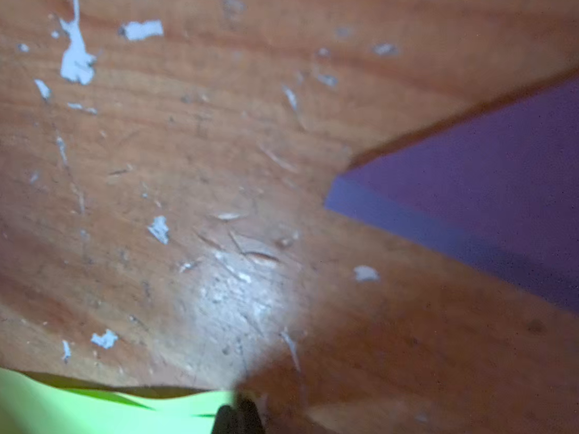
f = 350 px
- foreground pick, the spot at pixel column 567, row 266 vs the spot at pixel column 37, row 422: the spot at pixel column 567, row 266
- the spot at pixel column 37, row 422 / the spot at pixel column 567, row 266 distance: 17.4 centimeters
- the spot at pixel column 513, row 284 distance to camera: 7.2 centimeters
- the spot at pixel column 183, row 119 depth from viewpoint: 7.9 centimeters
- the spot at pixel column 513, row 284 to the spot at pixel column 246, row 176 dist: 5.5 centimeters
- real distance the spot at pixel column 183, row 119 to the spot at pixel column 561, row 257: 7.7 centimeters
